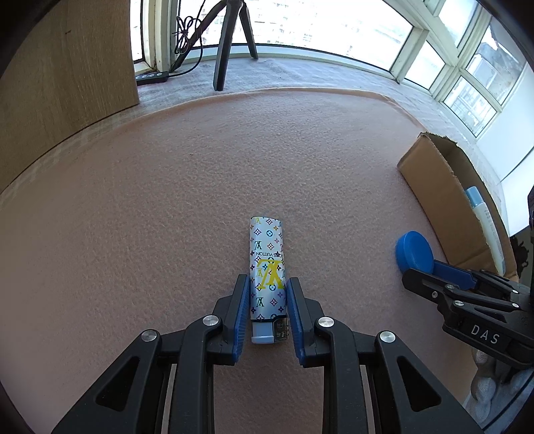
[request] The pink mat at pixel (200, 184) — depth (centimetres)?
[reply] Approximately 15.6 centimetres.
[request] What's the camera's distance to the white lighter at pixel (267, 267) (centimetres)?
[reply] Its depth is about 12.0 centimetres.
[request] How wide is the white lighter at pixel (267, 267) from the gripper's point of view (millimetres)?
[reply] I'd put it at 20 millimetres.
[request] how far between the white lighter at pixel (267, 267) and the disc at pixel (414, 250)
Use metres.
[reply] Just about 0.139 metres.
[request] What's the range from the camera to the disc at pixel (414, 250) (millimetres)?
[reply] The depth is 153 millimetres.
